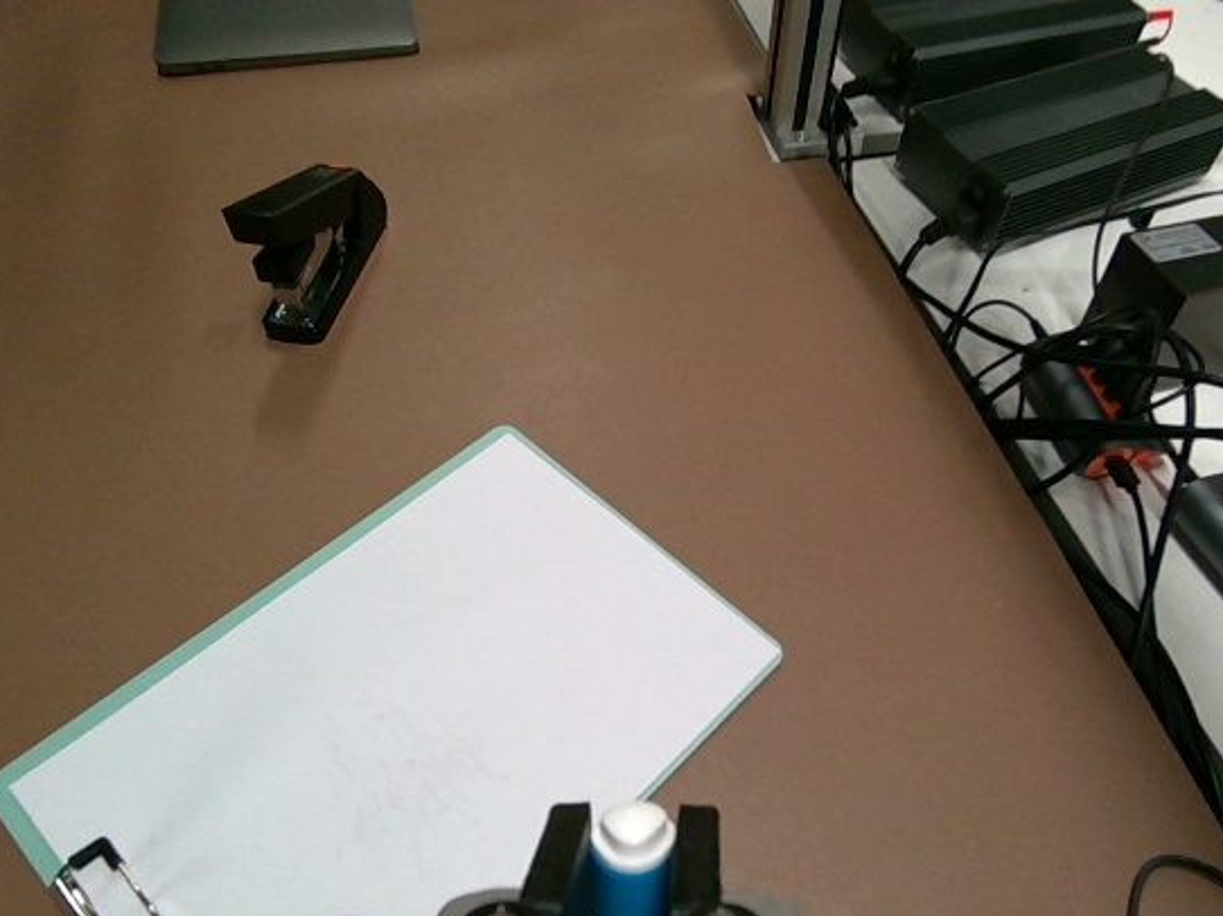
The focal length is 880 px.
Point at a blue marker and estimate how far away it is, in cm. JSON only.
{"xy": [632, 840], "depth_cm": 14.8}
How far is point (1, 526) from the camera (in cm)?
47.0
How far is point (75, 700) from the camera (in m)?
0.418
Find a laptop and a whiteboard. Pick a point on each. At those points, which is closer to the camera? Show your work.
Laptop: at (206, 34), depth ≈ 74.1 cm
Whiteboard: at (357, 750), depth ≈ 41.0 cm
Depths: 41.0 < 74.1
Closer to the camera: whiteboard
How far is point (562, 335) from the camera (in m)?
0.576
